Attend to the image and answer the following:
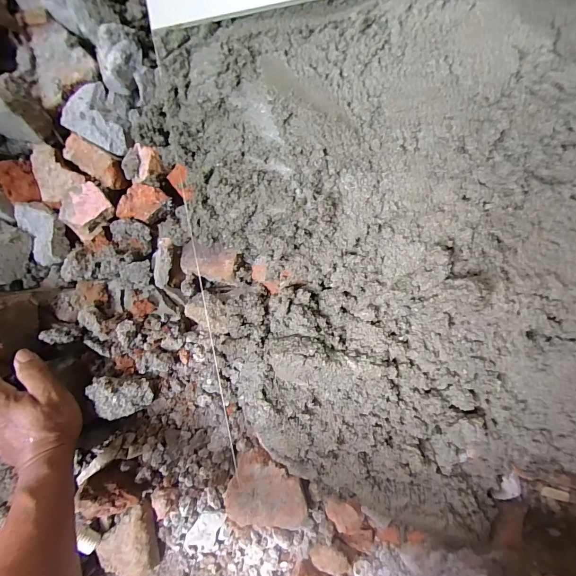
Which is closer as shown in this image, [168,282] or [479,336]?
[479,336]

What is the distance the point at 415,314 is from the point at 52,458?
0.376 m

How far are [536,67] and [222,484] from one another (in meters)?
0.550

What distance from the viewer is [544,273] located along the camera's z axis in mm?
301

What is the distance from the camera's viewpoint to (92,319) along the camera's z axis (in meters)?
0.348

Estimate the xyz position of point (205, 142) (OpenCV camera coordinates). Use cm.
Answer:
(-8.6, -15.3, 32.9)

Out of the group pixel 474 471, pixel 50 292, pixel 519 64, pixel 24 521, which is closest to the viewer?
pixel 24 521

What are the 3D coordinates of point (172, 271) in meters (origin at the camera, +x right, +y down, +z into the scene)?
(-0.134, -0.019, 0.365)

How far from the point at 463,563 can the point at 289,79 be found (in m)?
0.571

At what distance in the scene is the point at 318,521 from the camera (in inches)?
14.94

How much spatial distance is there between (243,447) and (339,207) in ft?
0.950

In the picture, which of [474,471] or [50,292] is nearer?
[474,471]

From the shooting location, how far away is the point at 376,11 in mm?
301

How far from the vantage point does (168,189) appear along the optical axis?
35.4 centimetres

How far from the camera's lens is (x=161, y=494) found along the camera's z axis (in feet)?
1.226

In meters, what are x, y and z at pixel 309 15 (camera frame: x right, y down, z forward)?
(0.022, -0.267, 0.308)

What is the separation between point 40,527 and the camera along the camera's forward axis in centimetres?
24.9

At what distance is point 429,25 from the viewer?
0.295 meters

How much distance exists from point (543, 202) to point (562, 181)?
0.027m

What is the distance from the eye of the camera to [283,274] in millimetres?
325

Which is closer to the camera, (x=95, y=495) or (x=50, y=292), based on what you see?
(x=95, y=495)

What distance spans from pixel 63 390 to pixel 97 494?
12.3 centimetres

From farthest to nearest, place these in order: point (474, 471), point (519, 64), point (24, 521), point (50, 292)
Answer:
point (50, 292) → point (474, 471) → point (519, 64) → point (24, 521)
